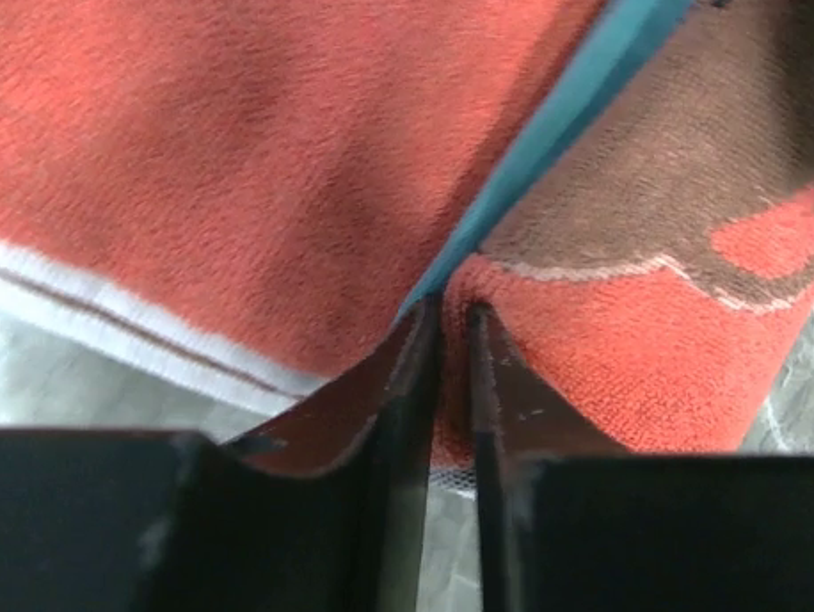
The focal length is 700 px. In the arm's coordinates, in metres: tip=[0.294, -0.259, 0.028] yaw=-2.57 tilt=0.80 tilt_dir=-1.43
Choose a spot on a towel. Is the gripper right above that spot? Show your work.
Towel: at (237, 45)
Where the gripper would land: (453, 318)
Offset right in the picture ≈ -0.040 m
Offset up in the picture ≈ 0.056 m
Picture right, in the arm's axes = (cos(yaw), sin(yaw)) = (cos(-2.57), sin(-2.57)) = (-0.841, -0.541)
Picture up, in the arm's axes = (-sin(yaw), cos(yaw)) = (0.541, -0.841)
Move = offset right × picture right + offset up × picture up = -0.040 × (-0.841, -0.541) + 0.056 × (0.541, -0.841) = (0.064, -0.025) m
Goal = tip + move = (0.294, -0.259) + (0.064, -0.025) = (0.358, -0.284) m
Distance to move = √(0.064² + (-0.025)²) = 0.069 m
Lined up (within 0.02 m)? 0.069 ≥ 0.02, so no
